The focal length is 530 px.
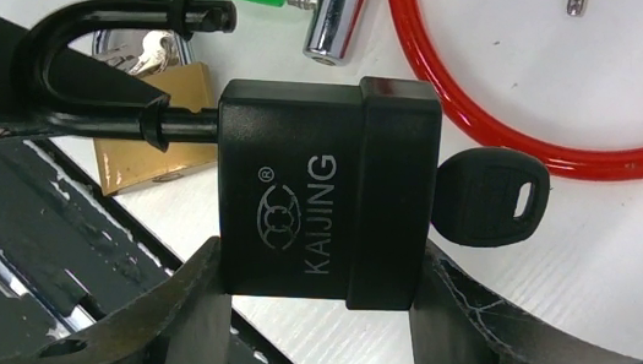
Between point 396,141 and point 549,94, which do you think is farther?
point 549,94

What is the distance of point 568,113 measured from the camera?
0.224m

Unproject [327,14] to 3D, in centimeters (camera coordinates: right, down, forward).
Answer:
(0.3, -7.5, 23.6)

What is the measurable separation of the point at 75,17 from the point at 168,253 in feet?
0.517

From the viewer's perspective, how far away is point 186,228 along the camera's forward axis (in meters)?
0.266

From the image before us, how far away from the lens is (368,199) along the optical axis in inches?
4.52

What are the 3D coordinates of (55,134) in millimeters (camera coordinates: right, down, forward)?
(-64, -11, 128)

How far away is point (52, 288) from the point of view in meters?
0.281

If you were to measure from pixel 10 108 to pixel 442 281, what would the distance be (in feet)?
0.346

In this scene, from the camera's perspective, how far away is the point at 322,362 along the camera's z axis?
9.58 inches

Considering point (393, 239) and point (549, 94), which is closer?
point (393, 239)

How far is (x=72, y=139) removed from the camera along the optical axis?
28.8 cm

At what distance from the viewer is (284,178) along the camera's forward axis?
0.115m

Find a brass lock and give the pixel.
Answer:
[143, 155]

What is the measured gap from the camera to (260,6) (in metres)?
0.264

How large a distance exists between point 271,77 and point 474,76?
96 millimetres

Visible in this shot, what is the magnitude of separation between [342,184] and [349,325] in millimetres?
143

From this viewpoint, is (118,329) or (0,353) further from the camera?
(0,353)
